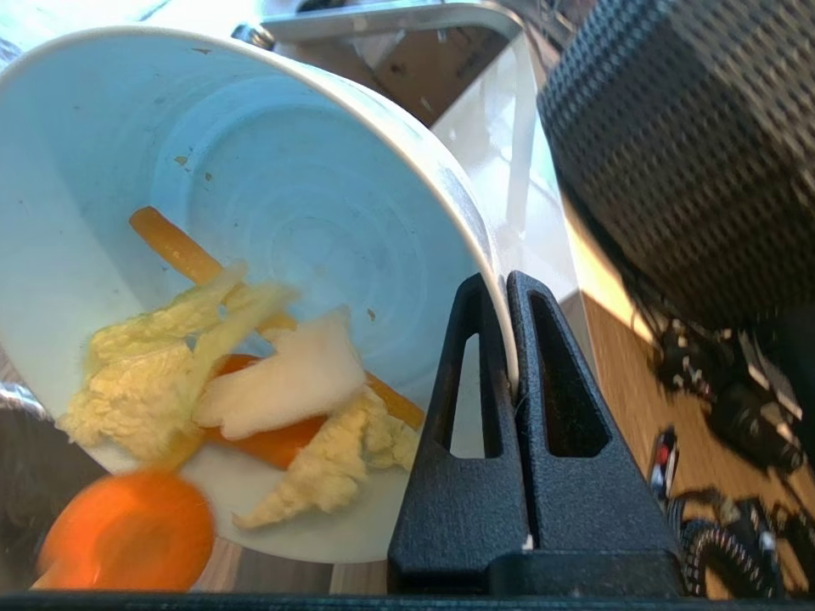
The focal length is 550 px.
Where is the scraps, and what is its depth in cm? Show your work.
Position in the image: (254, 391)
Opposite edges: (113, 324), (388, 467)
Apparent size = √((388 − 113)² + (467 − 324)²) = 310 px
Actual size ≈ 8.4 cm
Depth = focal length × actual size ÷ apparent size = 550 × 8.4 ÷ 310 = 14.9 cm
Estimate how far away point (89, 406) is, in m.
0.14
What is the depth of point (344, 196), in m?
0.15
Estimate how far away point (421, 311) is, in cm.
16.0
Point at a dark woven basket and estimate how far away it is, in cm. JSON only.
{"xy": [771, 127], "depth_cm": 37.7}
